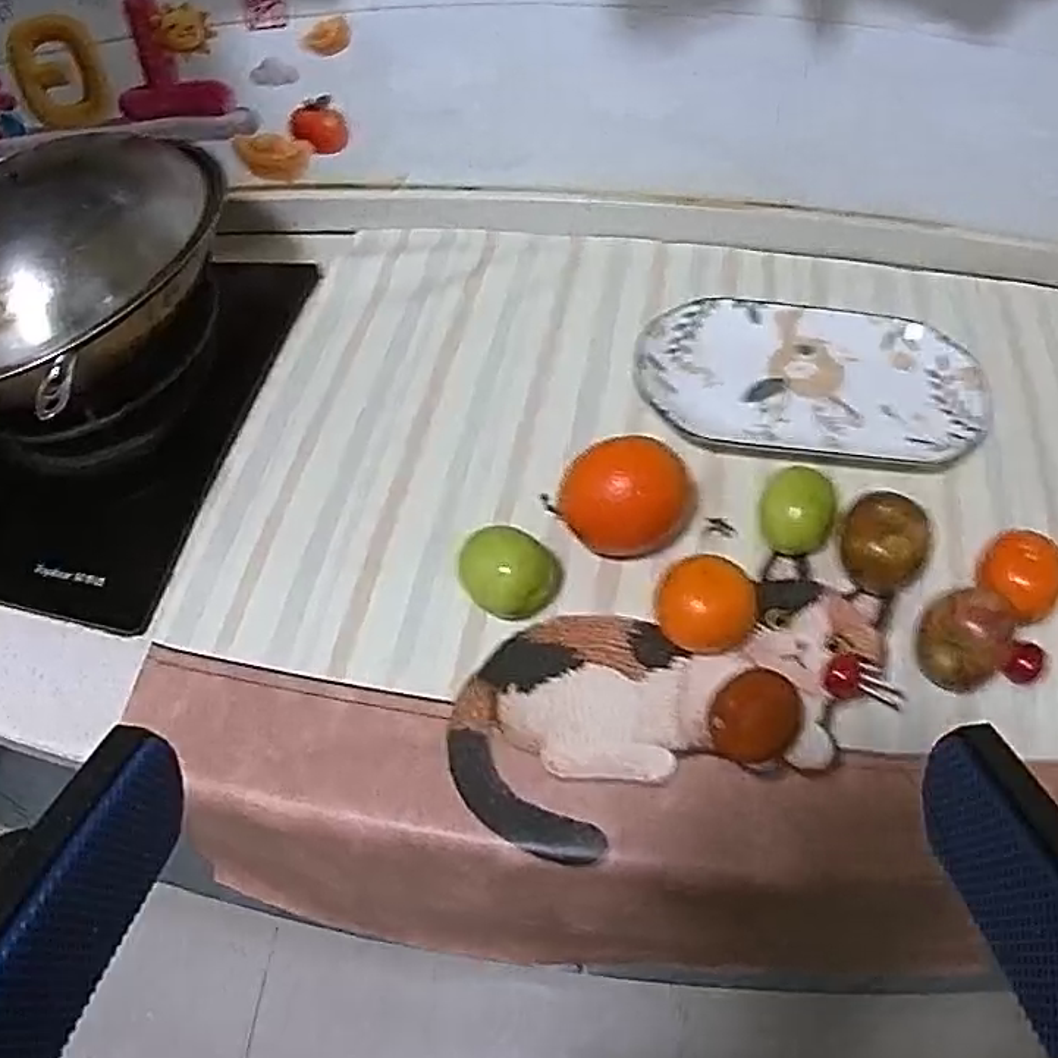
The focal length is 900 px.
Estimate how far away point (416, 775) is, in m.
0.498
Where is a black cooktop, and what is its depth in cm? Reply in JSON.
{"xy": [59, 499], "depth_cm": 64.0}
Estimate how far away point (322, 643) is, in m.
0.559
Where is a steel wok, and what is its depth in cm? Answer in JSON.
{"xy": [46, 279], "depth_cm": 55.1}
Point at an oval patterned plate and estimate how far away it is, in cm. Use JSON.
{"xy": [815, 380], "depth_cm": 67.3}
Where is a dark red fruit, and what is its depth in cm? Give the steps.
Position in the image: (756, 715)
Edges: (737, 763), (774, 670)
Size in pixels = √((774 − 737)² + (763 − 670)²) = 100 px
True size ≈ 5.6 cm
Depth = focal length × true size / size in pixels = 900 × 5.6 / 100 = 50.4 cm
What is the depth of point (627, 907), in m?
0.489
